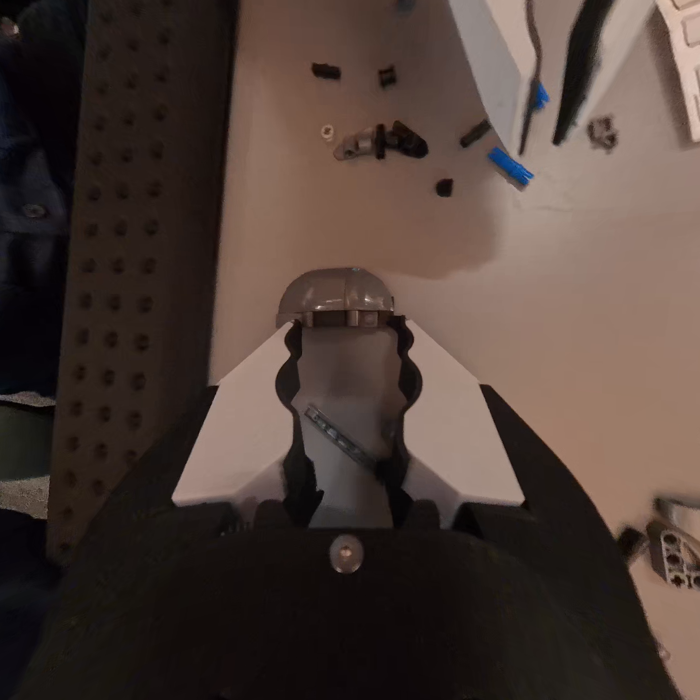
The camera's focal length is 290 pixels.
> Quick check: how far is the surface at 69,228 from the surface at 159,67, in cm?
About 15.4 centimetres
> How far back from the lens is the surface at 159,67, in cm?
About 16.8 centimetres
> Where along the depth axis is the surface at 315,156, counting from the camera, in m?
About 0.169 metres
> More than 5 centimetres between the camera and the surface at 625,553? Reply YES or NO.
YES
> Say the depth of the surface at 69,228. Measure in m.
About 0.241 metres
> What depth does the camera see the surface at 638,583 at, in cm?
About 13.0 centimetres
